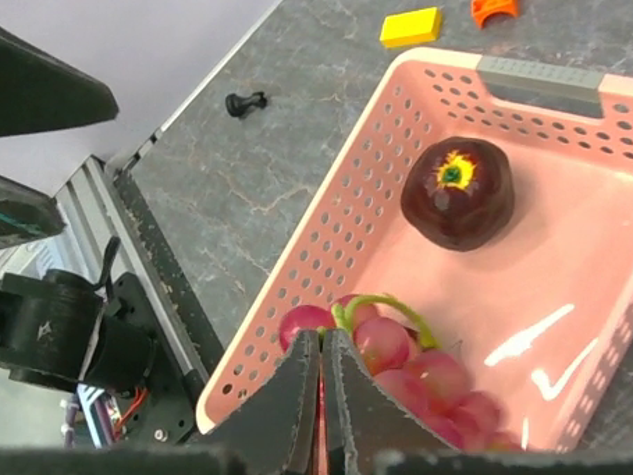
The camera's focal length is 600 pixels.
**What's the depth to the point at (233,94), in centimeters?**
61.3cm

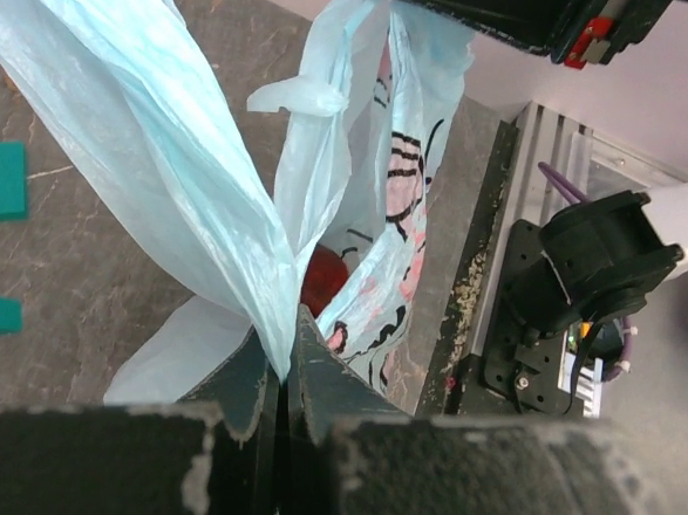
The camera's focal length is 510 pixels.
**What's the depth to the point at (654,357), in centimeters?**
53.7cm

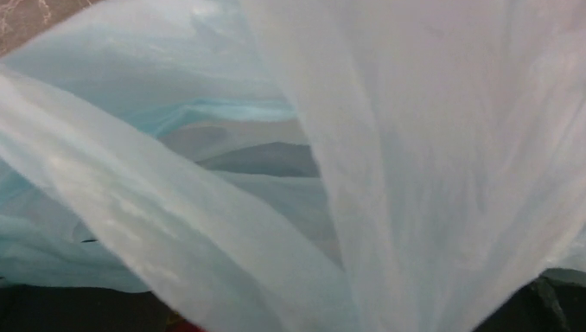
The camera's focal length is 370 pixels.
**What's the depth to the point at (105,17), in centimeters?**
17.6cm

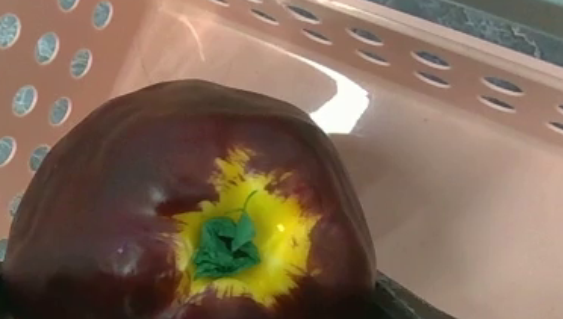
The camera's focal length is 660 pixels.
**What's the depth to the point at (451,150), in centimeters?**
17.1cm

